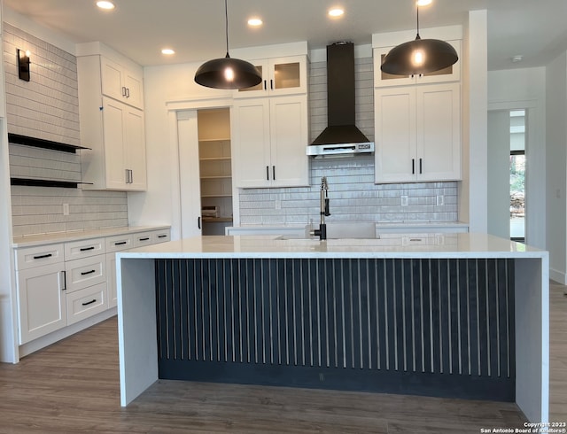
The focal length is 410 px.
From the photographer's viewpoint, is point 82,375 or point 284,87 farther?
point 284,87

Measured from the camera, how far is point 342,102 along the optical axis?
4.71 m

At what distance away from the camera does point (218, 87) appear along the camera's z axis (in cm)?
278

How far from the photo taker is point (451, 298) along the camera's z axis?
7.72 ft

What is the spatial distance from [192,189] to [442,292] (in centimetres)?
385

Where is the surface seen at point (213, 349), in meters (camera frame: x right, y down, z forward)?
(-0.45, 0.86, 2.66)

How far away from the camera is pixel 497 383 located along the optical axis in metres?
2.34

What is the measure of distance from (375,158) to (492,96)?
269cm

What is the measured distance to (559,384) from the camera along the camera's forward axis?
2.54 meters

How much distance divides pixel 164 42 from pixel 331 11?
1917 mm

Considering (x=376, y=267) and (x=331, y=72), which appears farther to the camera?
(x=331, y=72)

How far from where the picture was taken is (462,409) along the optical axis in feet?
7.44

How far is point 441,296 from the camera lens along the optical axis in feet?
7.75

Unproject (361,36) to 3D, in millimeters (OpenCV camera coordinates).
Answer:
(876, -2015, 4602)

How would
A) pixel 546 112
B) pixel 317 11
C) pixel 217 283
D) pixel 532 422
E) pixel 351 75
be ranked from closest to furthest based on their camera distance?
pixel 532 422 < pixel 217 283 < pixel 317 11 < pixel 351 75 < pixel 546 112

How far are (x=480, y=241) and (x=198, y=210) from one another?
3.86m

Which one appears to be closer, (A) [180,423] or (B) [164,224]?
(A) [180,423]

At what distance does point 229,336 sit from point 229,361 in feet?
0.56

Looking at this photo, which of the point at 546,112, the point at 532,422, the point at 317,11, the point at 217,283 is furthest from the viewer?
the point at 546,112

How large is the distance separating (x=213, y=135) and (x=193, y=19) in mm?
2773

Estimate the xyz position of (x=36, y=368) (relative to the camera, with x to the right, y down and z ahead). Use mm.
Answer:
(-1833, 1129, 3059)

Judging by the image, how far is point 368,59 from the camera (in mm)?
4855

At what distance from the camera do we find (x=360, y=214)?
4984 mm
